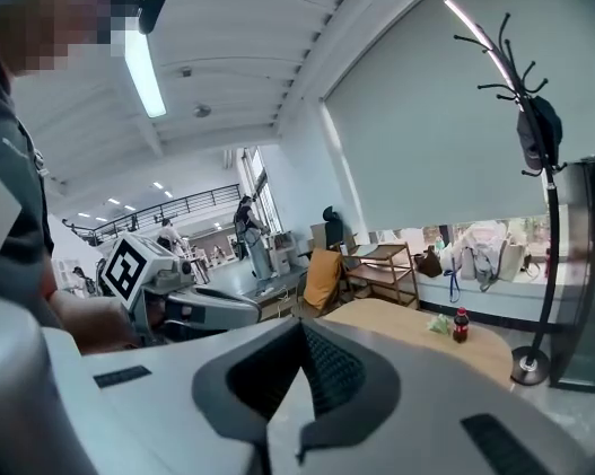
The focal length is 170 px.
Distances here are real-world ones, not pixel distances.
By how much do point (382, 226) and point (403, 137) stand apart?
3.159ft

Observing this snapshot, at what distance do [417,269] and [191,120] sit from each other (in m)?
3.183

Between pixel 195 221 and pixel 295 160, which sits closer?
pixel 295 160

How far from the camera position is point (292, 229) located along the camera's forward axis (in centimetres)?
359.3

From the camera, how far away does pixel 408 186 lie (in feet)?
4.482

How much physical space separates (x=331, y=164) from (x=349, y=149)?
287 millimetres

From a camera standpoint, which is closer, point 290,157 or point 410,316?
point 410,316

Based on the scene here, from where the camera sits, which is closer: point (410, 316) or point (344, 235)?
point (410, 316)

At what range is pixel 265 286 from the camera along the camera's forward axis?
2.827 m

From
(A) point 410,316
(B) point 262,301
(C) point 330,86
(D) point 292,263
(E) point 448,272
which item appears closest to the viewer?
(A) point 410,316

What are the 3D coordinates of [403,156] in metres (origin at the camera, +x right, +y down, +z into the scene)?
(0.956, -0.738, 1.295)

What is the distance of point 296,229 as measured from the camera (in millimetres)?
3422

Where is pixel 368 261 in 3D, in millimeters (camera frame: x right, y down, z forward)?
(813, 274, 1848)

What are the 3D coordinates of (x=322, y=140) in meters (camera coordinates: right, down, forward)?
(0.298, -1.194, 1.906)

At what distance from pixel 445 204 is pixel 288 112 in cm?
237.4

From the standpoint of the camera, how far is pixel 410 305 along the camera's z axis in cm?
126.8

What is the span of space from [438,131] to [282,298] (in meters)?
2.606

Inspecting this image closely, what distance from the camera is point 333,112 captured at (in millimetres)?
1833

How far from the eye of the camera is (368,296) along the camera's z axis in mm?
1851

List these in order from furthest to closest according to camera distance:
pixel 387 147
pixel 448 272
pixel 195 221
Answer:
pixel 195 221 > pixel 387 147 > pixel 448 272

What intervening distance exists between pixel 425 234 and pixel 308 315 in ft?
5.034

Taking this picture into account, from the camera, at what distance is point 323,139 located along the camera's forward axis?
6.195ft

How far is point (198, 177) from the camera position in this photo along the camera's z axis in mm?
4128
